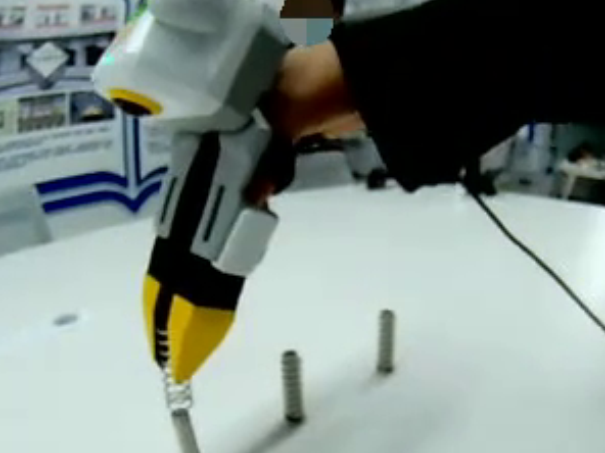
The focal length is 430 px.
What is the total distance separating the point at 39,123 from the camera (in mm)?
1849

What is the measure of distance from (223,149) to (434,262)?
567 millimetres

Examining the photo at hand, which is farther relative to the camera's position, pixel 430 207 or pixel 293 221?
pixel 430 207

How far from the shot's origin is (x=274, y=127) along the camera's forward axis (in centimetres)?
18.8

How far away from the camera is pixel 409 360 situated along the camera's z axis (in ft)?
1.257

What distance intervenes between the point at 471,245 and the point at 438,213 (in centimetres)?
35.1

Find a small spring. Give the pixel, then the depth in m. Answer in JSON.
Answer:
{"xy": [178, 392], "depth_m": 0.215}

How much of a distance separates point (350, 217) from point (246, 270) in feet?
2.939

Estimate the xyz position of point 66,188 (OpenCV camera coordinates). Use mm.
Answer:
(-1233, -232, 2023)

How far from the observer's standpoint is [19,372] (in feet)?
1.220

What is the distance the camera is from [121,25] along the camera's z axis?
2.055m

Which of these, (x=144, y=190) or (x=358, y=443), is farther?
(x=144, y=190)

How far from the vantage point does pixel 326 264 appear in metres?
0.698

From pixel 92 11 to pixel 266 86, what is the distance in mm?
2335

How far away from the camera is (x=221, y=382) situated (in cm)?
35.9

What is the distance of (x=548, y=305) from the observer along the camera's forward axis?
1.620ft

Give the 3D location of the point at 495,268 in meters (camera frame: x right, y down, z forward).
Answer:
(0.313, 0.063, 0.655)

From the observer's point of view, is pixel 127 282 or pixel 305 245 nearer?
pixel 127 282
